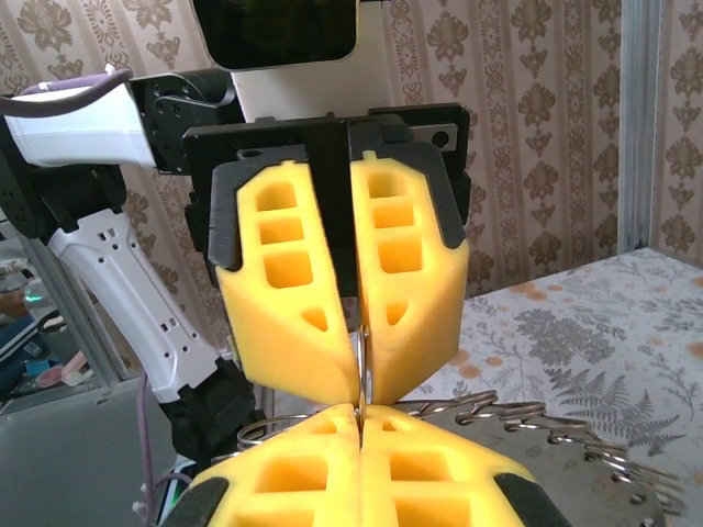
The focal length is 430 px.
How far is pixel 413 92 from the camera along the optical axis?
695 mm

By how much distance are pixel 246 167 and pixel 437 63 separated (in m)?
0.655

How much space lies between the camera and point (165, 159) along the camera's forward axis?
261 mm

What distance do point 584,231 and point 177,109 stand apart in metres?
0.818

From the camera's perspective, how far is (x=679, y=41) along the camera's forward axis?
663mm

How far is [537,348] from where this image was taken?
0.597 m

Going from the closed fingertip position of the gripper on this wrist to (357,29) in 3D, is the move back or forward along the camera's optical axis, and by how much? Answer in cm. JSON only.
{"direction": "forward", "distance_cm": 3.1}

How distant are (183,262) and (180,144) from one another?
1.731 feet

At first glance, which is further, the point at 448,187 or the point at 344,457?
the point at 448,187

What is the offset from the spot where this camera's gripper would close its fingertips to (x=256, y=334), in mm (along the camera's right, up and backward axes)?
(-23, 20, -4)

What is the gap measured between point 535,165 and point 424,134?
2.307 feet

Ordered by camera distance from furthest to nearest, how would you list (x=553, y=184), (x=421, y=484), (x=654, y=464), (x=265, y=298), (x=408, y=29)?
(x=553, y=184), (x=408, y=29), (x=654, y=464), (x=265, y=298), (x=421, y=484)

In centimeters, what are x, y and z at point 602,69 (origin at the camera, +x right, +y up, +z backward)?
(42.7, 33.3, -73.0)

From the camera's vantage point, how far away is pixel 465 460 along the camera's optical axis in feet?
0.220

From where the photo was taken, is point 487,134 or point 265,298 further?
point 487,134

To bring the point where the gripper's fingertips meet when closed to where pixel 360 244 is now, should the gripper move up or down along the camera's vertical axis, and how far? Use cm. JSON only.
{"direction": "up", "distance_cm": 4.0}

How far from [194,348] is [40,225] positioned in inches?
7.01

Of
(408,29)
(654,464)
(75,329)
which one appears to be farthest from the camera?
(75,329)

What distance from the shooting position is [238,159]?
13.7 cm

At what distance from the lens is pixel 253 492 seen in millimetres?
60

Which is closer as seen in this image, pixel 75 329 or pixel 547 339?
pixel 547 339

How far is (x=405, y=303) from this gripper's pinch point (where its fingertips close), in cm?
2.9

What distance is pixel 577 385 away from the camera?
519mm

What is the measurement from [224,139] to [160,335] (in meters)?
0.340

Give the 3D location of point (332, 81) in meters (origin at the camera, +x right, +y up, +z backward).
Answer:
(-0.008, 0.061, -0.145)

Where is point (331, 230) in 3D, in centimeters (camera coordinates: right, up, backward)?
(-0.8, 1.2, -15.4)

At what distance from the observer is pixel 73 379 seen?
79.3 cm
